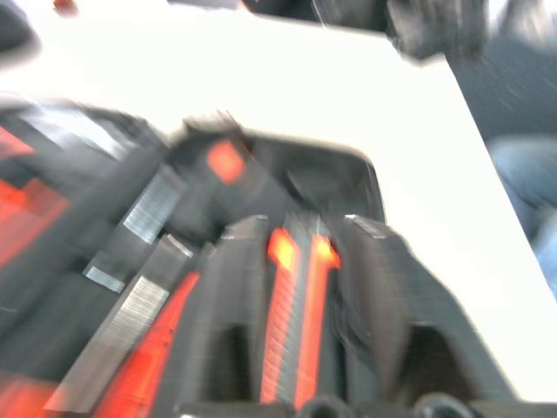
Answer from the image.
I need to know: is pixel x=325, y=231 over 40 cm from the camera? Nope.
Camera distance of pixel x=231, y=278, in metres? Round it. Depth: 0.07 m.
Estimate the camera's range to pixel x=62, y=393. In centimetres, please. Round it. Depth: 12 cm.
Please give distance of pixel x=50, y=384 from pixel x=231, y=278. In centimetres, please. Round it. That's roughly 10 cm.
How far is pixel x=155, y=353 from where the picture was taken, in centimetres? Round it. About 14 cm from the camera.
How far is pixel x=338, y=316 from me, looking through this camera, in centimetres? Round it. Close to 14 cm.
